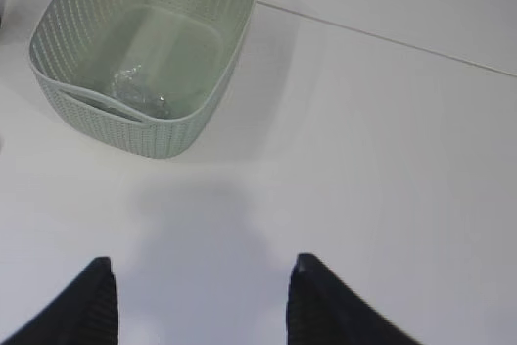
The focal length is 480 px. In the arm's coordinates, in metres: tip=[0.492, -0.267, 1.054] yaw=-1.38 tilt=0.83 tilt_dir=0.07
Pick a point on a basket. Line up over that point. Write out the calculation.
Basket: pixel (165, 15)
Spot straight below the gripper: (149, 337)
Gap right in the picture ≈ 0.010 m
Gap up in the picture ≈ 0.331 m
Picture right, in the arm's axes = (cos(yaw), sin(yaw)) = (cos(-1.38), sin(-1.38)) = (0.190, -0.982)
Picture up, in the arm's axes = (-sin(yaw), cos(yaw)) = (0.982, 0.190)
Move = gap right × picture right + gap up × picture up = 0.010 × (0.190, -0.982) + 0.331 × (0.982, 0.190) = (0.327, 0.053) m
Target = tip + move = (0.492, -0.267) + (0.327, 0.053) = (0.819, -0.214) m
Distance to move = √(0.327² + 0.053²) = 0.331 m
Lined up already (within 0.02 m)? 0.331 ≥ 0.02, so no
